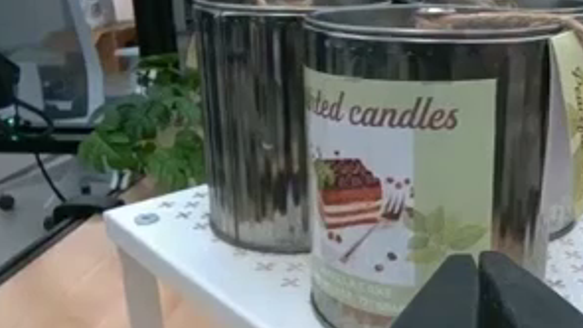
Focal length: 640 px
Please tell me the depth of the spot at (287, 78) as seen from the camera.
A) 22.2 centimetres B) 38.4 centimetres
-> A
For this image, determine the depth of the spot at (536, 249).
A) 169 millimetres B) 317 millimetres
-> A
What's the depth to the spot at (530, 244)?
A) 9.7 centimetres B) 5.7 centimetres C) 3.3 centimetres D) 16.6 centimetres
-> D
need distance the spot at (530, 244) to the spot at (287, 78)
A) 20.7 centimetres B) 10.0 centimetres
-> B
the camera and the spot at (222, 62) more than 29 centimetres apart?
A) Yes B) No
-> B
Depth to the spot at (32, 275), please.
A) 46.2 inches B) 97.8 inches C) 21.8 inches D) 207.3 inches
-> C
